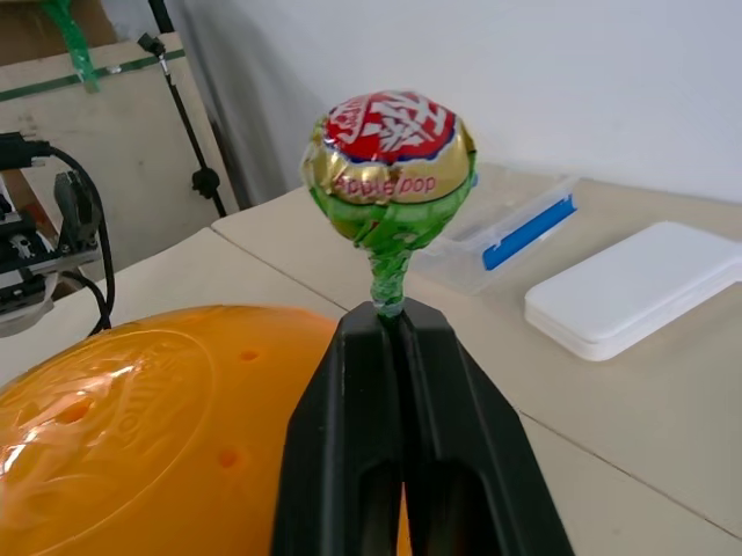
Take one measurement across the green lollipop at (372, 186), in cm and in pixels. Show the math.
Actual size ≈ 2.7 cm
Edge pixels: (306, 148), (443, 228)
Size in the image = √((443 − 306)² + (228 − 148)²) = 159 px
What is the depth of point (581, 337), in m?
0.318
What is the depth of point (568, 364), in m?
0.324
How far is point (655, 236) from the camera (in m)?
0.383
